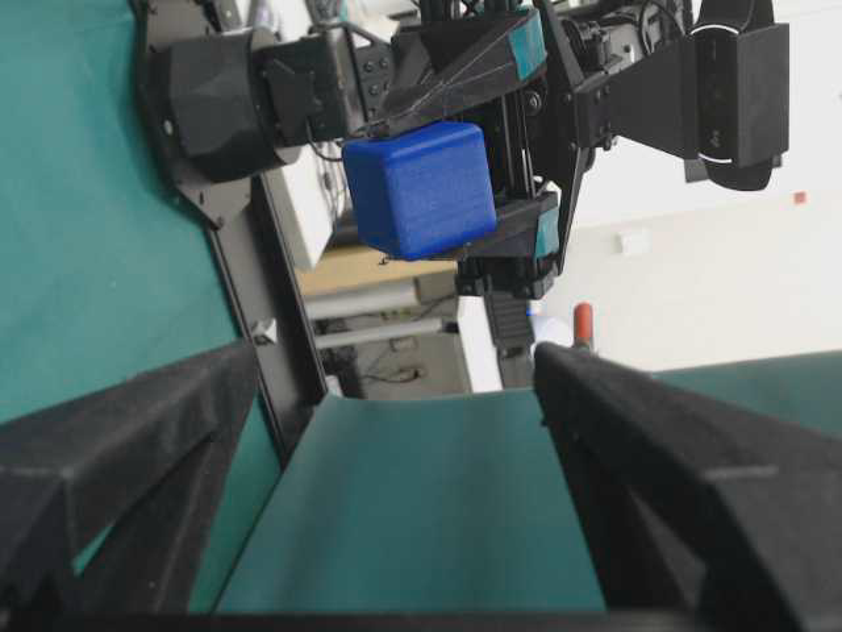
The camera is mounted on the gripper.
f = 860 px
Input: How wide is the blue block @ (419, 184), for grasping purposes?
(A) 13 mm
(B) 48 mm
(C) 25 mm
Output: B
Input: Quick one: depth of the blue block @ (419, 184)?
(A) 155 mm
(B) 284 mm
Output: B
